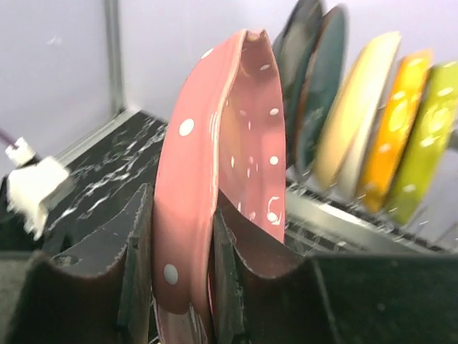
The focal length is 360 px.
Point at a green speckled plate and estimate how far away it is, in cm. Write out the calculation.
Position in the image: (326, 63)
Edges: (297, 175), (341, 5)
Size in the image = √((341 − 297)² + (175 − 5)²) = 176 px
Real size ≈ 19.2 cm
Depth = focal length × real size / size in the image = 360 × 19.2 / 176 = 39.3 cm
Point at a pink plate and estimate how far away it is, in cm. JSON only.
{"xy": [193, 172], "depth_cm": 11.7}
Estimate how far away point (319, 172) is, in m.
0.39
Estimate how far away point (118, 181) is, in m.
0.88
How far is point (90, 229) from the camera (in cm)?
9.4
